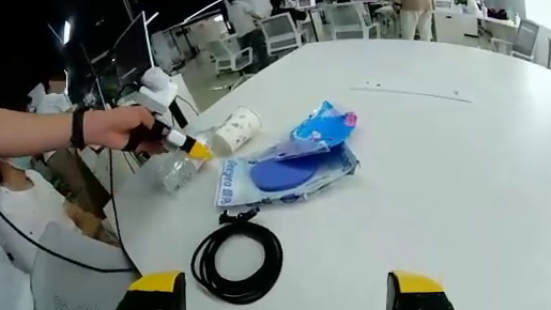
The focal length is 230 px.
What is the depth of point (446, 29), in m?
1.790
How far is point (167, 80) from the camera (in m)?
0.336
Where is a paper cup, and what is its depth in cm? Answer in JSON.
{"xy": [242, 126], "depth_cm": 40.9}
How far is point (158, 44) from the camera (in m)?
4.083
